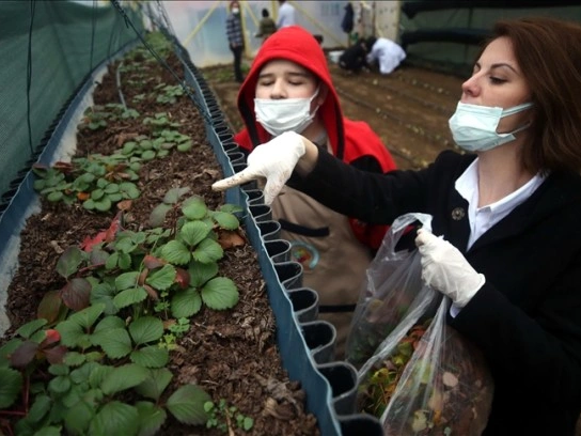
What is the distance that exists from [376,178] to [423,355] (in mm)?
796

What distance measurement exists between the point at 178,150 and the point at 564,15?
7752 millimetres

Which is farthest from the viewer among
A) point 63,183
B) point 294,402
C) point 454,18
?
point 454,18

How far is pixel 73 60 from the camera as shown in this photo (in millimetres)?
4226

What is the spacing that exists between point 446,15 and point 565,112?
10.6 metres

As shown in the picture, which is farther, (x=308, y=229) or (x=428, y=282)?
(x=308, y=229)

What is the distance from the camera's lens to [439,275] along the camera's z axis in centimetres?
121

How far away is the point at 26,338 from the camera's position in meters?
0.95

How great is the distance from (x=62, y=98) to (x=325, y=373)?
3753 millimetres

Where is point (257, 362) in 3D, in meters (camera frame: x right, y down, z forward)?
(-0.08, 0.37, 0.95)

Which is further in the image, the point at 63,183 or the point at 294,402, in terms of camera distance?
the point at 63,183

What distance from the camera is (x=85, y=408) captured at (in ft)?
2.52

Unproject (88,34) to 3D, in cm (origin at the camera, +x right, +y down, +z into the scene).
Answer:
(-297, -268, 533)

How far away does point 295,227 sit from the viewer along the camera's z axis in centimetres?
184

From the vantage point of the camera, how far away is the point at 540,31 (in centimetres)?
123

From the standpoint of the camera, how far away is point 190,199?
1404 millimetres

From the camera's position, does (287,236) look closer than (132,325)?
No

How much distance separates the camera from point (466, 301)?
1178 millimetres

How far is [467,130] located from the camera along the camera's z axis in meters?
1.39

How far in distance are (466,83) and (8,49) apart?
2.70 meters

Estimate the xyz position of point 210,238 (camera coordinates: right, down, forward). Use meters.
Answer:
(-0.26, 0.07, 1.22)

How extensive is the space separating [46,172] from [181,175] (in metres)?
0.66

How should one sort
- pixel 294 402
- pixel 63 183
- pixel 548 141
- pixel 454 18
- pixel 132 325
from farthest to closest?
1. pixel 454 18
2. pixel 63 183
3. pixel 548 141
4. pixel 132 325
5. pixel 294 402
